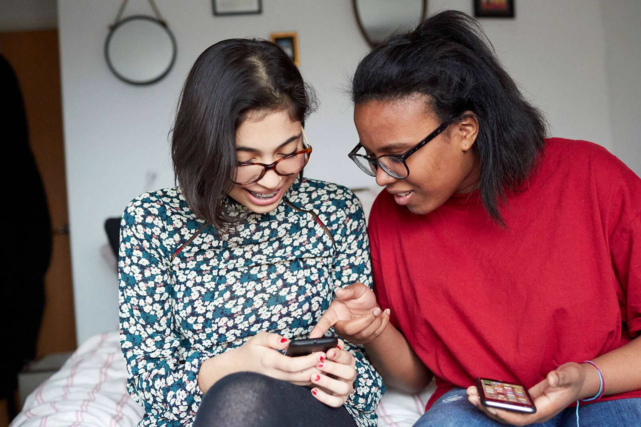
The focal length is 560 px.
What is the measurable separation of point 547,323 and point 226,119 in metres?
0.78

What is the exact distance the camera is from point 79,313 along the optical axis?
2.83 m

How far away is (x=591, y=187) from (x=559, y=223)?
0.10m

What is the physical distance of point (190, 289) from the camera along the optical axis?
1.27m

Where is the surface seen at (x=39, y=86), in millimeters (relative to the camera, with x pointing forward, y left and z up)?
(3537, 1759, 798)

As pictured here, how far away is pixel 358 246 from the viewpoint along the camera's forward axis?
55.2 inches

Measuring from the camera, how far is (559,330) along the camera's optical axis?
1.17 m

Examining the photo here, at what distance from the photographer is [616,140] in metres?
2.86

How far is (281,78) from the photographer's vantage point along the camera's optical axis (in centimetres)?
120

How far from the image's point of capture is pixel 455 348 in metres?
1.25

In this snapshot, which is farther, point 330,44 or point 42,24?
point 42,24

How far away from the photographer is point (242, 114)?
1.15 metres

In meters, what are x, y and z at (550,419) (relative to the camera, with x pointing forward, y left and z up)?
(1.13, -0.46, -0.41)

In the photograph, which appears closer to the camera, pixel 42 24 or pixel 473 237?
pixel 473 237

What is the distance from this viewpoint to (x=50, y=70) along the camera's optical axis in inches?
140

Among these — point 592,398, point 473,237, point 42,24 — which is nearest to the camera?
point 592,398

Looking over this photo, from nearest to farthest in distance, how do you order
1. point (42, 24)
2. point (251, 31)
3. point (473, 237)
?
point (473, 237), point (251, 31), point (42, 24)

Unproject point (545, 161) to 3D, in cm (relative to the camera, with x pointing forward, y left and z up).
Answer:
(127, -51, 12)

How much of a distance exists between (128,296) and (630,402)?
1.04 metres

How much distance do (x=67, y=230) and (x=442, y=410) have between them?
296 cm

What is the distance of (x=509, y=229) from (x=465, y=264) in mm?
123

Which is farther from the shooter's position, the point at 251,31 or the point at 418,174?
the point at 251,31

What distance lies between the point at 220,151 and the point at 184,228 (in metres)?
0.26
